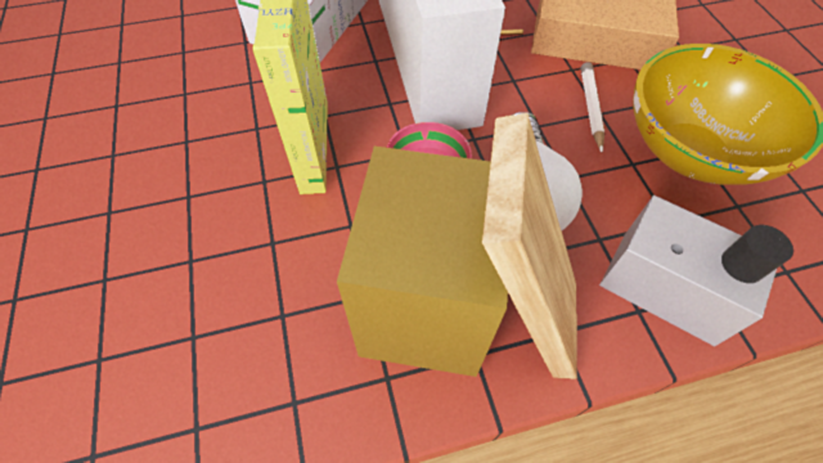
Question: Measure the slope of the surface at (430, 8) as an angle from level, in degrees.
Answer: Approximately 0 deg.

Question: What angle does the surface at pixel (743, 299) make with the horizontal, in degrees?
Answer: Approximately 2 deg.

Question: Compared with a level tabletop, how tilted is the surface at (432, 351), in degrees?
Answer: Approximately 90 deg.

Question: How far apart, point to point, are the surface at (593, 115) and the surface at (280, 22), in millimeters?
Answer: Approximately 240 mm.

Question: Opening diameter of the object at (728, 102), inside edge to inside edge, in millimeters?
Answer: Approximately 109 mm.

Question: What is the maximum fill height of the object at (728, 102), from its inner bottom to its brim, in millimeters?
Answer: Approximately 45 mm.

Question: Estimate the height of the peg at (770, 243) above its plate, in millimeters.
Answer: Approximately 23 mm.

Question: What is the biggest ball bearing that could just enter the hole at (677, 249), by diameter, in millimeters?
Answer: Approximately 7 mm.

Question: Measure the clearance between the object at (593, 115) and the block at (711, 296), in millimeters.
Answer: Approximately 68 mm.

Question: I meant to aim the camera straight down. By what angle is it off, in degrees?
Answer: Approximately 31 deg.

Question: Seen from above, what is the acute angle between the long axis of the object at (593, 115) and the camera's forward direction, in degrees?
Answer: Approximately 3 deg.

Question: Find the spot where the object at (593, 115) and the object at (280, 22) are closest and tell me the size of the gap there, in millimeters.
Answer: Approximately 199 mm.

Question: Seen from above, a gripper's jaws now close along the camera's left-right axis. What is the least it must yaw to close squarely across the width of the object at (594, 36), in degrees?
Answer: Approximately 78 deg.

